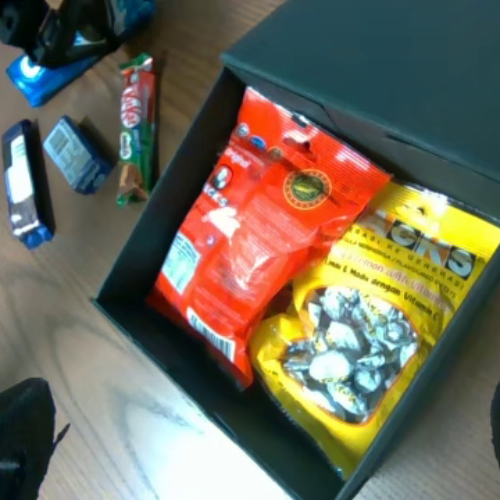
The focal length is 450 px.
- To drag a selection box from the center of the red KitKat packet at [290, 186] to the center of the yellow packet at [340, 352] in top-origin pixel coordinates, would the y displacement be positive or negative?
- positive
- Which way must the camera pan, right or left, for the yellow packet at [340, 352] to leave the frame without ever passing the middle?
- left
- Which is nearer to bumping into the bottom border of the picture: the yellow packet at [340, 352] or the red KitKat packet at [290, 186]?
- the yellow packet
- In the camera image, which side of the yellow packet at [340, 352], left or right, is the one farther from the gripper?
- right
